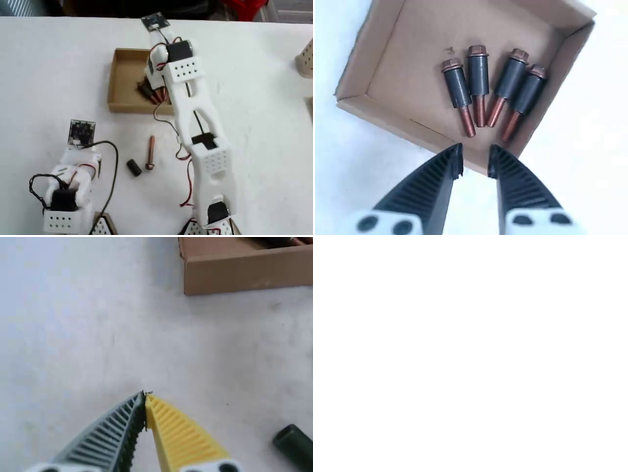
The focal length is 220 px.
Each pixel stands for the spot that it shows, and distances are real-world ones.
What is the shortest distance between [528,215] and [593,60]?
6.97 inches

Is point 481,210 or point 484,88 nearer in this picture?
point 484,88

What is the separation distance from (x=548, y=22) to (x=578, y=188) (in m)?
0.163

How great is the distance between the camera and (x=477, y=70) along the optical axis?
18.5 cm

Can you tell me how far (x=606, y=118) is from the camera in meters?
0.211

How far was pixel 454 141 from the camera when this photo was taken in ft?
0.698

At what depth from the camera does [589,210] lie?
228 millimetres

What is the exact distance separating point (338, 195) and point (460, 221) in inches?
5.02

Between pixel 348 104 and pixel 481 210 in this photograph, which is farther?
pixel 481 210

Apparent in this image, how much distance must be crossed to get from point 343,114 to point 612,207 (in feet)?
0.934

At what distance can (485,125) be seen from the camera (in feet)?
0.689

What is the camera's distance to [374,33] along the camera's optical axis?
0.179 meters

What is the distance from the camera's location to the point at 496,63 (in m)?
0.200

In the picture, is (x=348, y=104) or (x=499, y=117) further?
(x=499, y=117)

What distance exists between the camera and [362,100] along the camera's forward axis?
0.196 m

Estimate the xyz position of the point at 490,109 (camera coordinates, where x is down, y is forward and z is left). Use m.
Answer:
(-0.008, 0.206, -0.013)

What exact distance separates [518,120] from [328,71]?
0.181m

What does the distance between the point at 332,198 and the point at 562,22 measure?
0.898 ft

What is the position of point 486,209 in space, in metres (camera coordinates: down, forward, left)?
(0.095, 0.229, -0.010)

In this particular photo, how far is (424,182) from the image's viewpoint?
0.096 m

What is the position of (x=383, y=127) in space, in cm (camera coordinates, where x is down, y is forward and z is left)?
(0.8, 17.8, 7.5)
